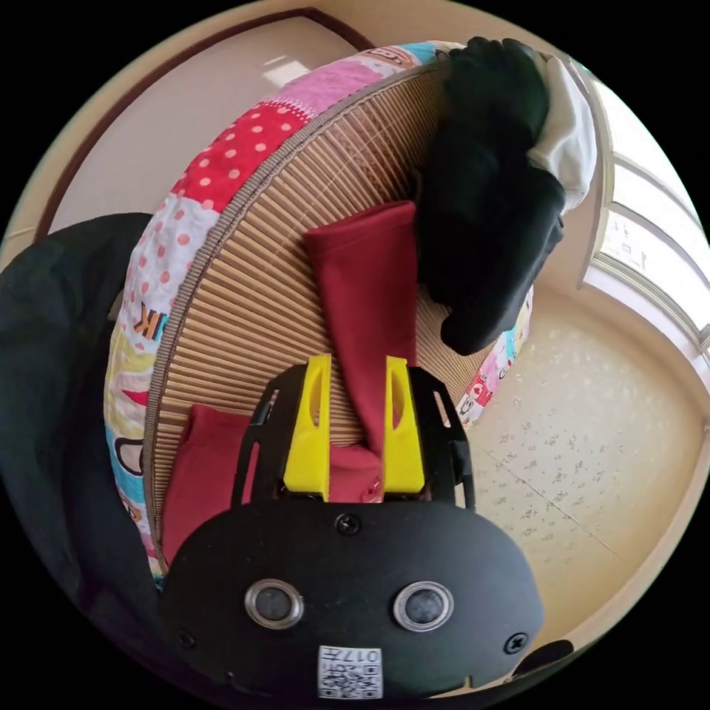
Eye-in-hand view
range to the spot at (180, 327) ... 161 millimetres
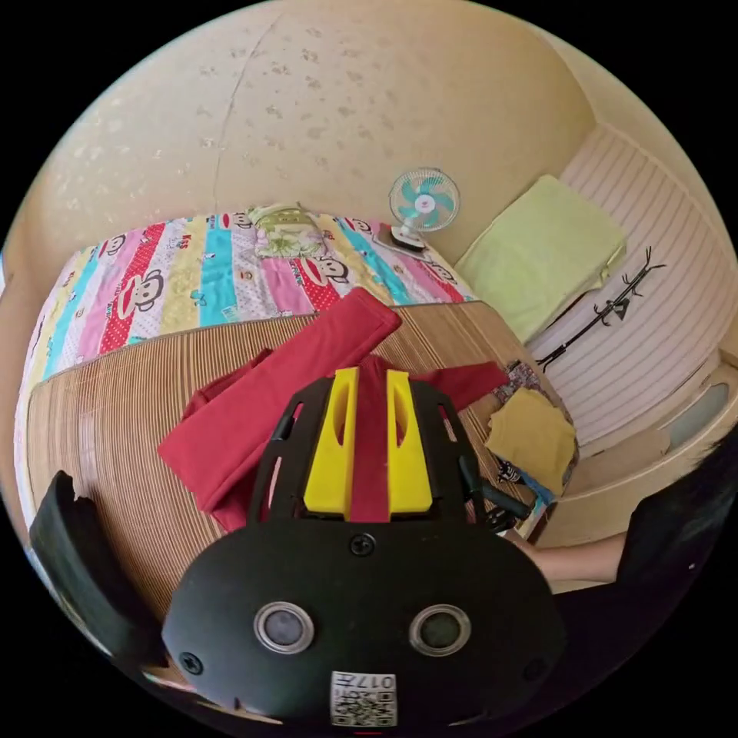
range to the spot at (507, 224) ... 1250 millimetres
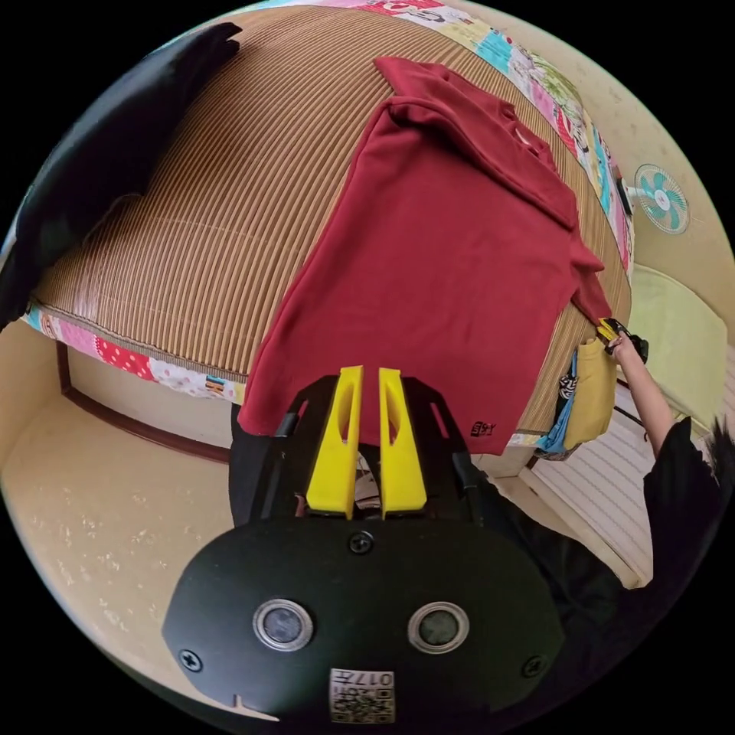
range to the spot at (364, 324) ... 277 millimetres
